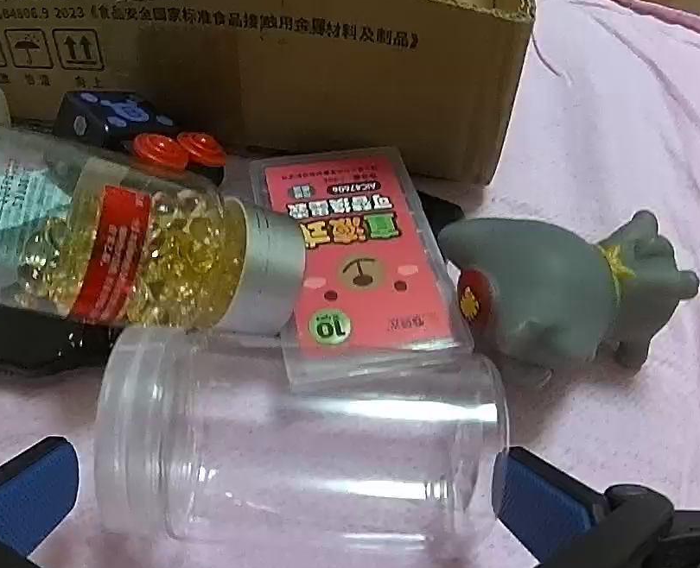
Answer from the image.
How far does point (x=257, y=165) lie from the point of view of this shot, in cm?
22.2
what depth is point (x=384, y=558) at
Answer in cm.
16.0
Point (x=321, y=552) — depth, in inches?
6.3
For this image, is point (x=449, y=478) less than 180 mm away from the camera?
yes
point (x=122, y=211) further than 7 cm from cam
yes
